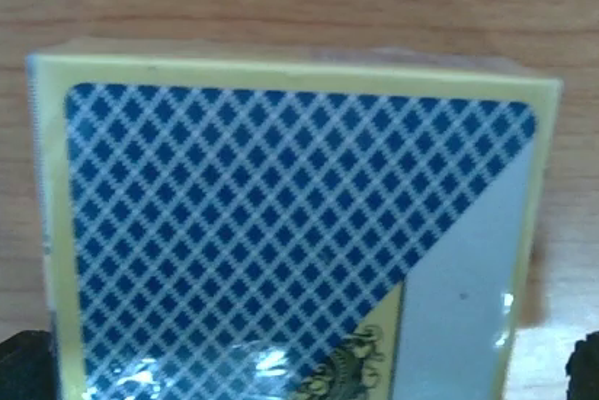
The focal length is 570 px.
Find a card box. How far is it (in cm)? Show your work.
Pixel: (282, 278)
Edge pixels: (45, 274), (525, 274)
Size in the image = 525 - 45 = 480 px
Real size ≈ 6.4 cm
Distance from the camera = focal length × real size / size in the image = 570 × 6.4 / 480 = 7.6 cm
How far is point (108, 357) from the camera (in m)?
0.078
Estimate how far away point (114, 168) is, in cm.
7.0
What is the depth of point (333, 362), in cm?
8.0
